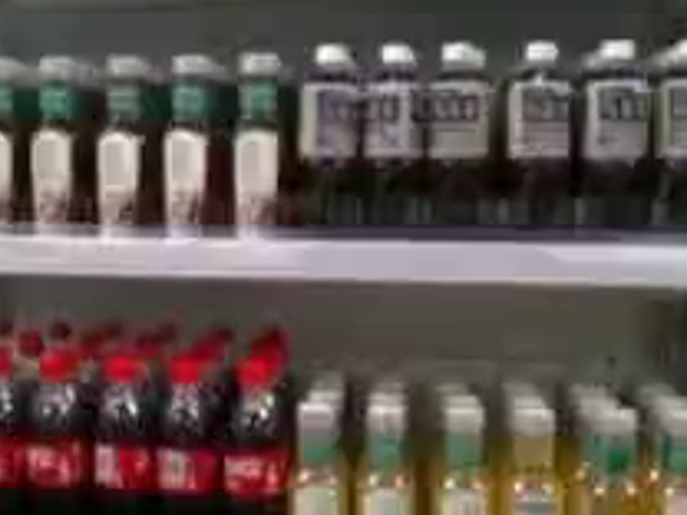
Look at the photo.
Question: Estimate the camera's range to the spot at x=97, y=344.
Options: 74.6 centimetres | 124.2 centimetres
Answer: 124.2 centimetres

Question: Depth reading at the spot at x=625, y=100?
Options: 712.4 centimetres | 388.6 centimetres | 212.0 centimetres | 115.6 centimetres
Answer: 115.6 centimetres

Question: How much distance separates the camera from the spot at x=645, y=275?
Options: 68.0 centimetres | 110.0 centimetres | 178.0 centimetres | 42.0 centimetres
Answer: 110.0 centimetres

